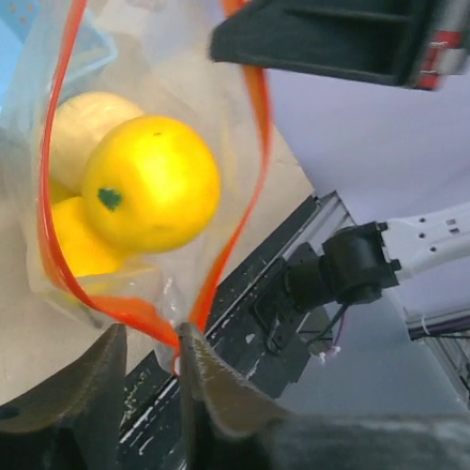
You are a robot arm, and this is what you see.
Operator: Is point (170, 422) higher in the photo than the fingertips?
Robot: No.
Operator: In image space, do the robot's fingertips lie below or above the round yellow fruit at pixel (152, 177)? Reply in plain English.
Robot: In the image, the robot's fingertips are below the round yellow fruit at pixel (152, 177).
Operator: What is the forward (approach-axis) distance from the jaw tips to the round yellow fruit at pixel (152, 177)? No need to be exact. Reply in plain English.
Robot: 3 inches along the approach axis.
